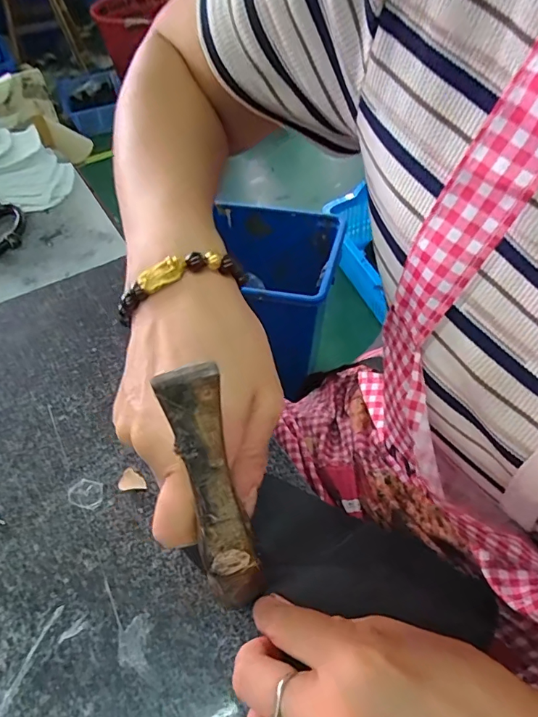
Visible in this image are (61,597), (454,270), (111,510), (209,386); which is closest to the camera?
(209,386)

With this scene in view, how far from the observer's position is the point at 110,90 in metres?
2.204

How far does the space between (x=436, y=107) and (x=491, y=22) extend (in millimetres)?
29

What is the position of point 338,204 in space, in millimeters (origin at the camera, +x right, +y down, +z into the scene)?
(203, -445, 1490)

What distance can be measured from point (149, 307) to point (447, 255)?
0.130 metres

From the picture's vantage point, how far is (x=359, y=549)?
246 mm

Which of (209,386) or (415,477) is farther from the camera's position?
(415,477)

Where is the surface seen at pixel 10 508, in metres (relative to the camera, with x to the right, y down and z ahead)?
(-0.161, 0.095, 0.263)

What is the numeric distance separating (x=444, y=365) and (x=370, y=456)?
0.490ft

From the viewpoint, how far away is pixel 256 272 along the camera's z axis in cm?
106.2

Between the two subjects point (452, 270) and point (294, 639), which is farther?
point (452, 270)

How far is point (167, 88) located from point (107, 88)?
2.232m

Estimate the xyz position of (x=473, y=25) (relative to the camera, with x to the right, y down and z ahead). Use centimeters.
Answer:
(7.2, -11.5, 18.8)

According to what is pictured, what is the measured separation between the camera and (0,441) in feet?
0.975

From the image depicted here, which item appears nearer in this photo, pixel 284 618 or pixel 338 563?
pixel 284 618

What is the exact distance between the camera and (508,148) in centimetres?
18.3

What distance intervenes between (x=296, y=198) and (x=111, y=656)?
1656 mm

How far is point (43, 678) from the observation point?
0.201 meters

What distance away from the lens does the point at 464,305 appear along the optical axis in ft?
0.708

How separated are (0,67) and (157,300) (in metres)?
2.343

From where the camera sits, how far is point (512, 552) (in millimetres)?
240

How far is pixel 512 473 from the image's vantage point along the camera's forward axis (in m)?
0.210

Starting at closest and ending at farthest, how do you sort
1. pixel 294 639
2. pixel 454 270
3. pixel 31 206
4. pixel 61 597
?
pixel 294 639 < pixel 454 270 < pixel 61 597 < pixel 31 206
